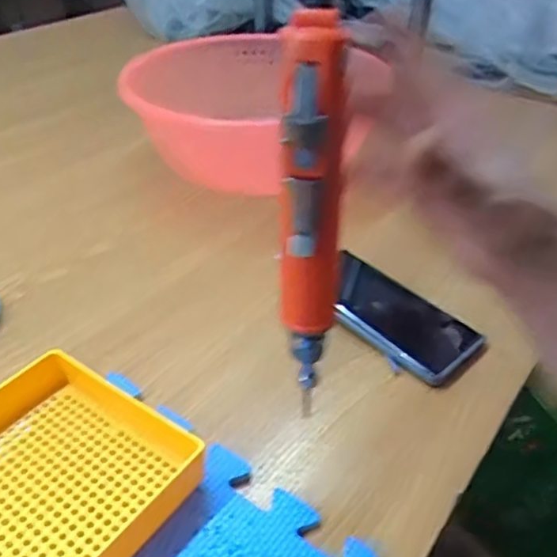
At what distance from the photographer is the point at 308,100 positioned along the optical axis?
247 millimetres

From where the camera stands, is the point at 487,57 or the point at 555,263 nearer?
the point at 555,263

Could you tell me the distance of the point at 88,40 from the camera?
1.344 meters

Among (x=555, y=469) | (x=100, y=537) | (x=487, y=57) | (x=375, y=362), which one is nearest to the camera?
(x=100, y=537)

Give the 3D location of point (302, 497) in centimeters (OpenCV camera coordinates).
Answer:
(1.6, 14.3, 37.5)

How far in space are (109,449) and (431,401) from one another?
0.241 m

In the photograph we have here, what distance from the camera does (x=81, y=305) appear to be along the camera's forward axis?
54.0 centimetres

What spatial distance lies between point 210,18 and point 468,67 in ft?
1.781

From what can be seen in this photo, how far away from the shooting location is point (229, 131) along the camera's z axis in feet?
1.991

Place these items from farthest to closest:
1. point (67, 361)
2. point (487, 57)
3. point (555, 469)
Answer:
point (487, 57), point (555, 469), point (67, 361)

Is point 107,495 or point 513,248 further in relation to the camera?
point 107,495

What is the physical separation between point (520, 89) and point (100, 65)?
3.019 ft

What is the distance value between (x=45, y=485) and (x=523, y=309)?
0.997ft

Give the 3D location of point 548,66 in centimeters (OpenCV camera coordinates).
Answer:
(54.4, -42.6, 115.6)

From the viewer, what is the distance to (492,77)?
1207 millimetres

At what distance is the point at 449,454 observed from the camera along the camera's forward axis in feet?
1.330

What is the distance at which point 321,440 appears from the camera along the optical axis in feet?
1.356

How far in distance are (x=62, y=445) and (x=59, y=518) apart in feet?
0.181

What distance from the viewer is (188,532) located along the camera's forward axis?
348mm

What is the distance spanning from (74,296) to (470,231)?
0.396m

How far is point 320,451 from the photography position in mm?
404

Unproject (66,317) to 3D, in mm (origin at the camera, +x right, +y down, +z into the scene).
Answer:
(-192, 36, 524)
